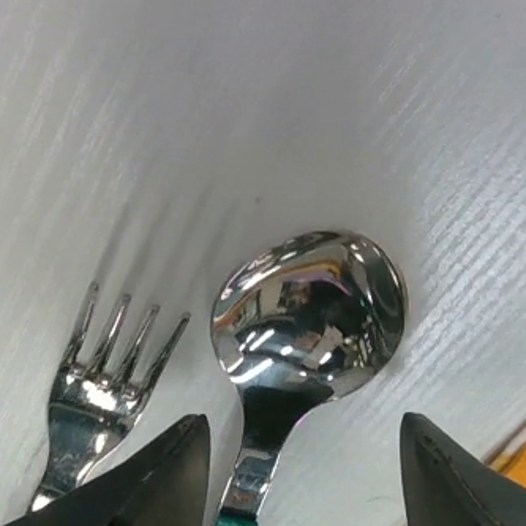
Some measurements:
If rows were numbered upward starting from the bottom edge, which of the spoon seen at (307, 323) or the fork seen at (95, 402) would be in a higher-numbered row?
The spoon.
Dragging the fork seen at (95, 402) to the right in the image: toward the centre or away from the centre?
Toward the centre.
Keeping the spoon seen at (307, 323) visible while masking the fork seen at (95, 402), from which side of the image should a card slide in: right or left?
Left.
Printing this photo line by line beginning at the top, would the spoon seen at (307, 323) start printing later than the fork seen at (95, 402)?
No.
